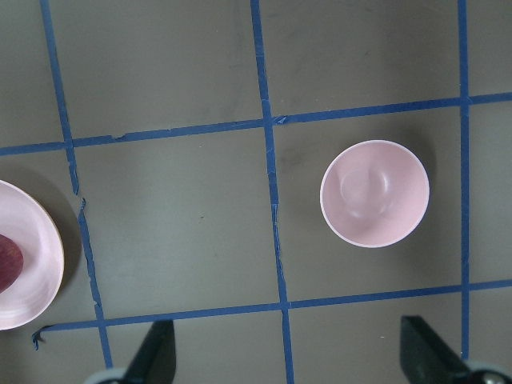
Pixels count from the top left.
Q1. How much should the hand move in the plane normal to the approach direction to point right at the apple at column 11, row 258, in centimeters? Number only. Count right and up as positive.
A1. (-30.5, -4.8)

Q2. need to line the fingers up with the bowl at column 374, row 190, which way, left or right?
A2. right

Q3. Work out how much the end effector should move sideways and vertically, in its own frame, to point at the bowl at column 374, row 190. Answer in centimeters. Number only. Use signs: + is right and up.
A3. (12.7, 3.1)

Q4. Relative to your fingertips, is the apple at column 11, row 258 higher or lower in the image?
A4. Higher

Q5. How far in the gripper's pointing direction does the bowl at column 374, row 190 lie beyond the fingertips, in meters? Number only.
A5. 0.297

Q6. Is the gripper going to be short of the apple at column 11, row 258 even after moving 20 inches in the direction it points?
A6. No

